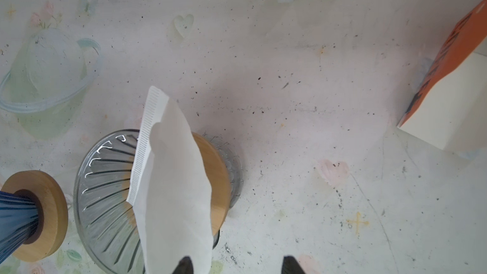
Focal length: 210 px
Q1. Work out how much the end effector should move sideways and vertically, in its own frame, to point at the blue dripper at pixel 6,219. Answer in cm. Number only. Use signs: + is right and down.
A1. (-21.8, 6.0)

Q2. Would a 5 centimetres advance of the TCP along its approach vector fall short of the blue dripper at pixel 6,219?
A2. yes

